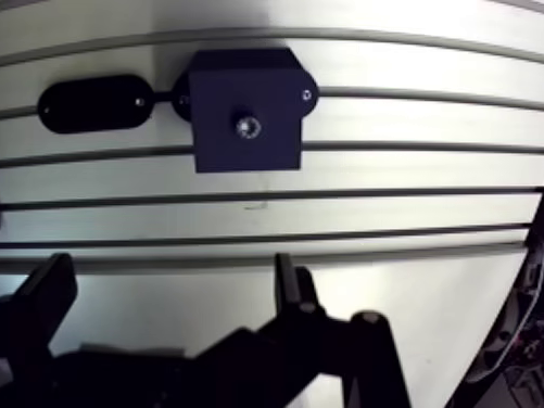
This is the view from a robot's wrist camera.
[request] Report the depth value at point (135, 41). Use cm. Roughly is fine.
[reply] Roughly 31cm from the viewpoint.
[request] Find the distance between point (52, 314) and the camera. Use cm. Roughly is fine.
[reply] It's 14cm away.
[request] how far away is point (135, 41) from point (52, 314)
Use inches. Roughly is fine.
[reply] ~10in
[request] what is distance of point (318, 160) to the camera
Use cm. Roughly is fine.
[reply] Its depth is about 37cm.
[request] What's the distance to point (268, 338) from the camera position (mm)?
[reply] Close to 104mm.
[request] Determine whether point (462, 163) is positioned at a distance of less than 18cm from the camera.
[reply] no
